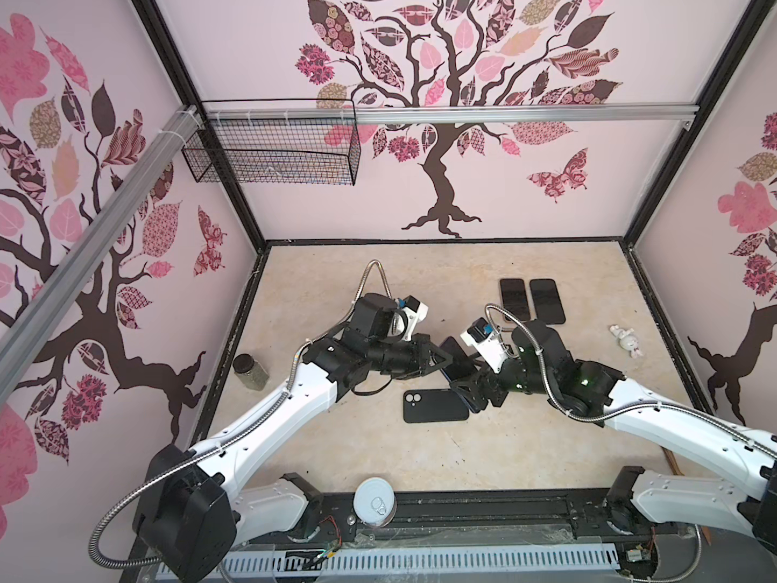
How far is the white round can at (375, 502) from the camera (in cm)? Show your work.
Edges: (353, 502), (397, 502)
True size ≈ 8.1 cm
Size in pixels = 397 - 353 = 44 px
Focal length ≈ 390 px
Depth = focal length * true size / size in pixels = 390 * 8.1 / 44 = 71.8 cm
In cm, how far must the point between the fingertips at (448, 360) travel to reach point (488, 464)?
26.3
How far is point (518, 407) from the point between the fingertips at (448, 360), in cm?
26.7
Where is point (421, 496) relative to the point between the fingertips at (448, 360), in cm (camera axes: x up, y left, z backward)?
-27.9, 5.4, -3.4
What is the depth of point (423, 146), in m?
1.044
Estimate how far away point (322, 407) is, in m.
0.530
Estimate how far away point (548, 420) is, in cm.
88.1
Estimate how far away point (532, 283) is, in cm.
112.8
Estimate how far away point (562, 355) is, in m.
0.598
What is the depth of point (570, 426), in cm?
87.6
